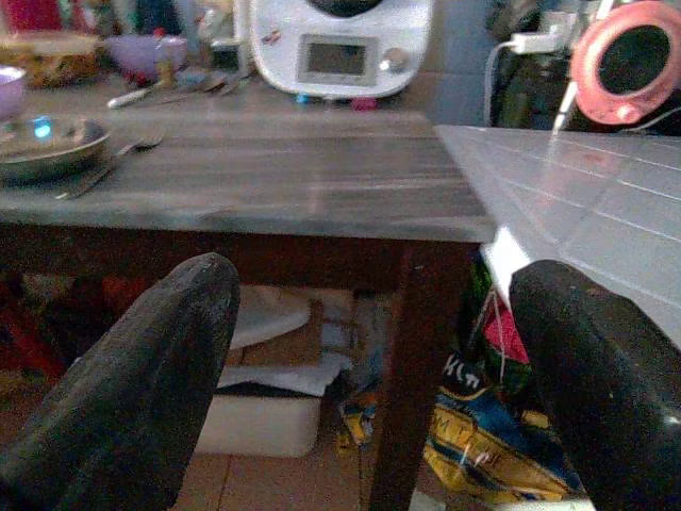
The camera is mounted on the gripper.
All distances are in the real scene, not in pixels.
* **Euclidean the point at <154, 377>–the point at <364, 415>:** 887 millimetres
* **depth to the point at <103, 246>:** 383 millimetres
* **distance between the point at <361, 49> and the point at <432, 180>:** 343 millimetres
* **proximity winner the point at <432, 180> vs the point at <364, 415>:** the point at <432, 180>
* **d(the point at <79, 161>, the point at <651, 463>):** 463 millimetres
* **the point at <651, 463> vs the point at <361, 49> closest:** the point at <651, 463>
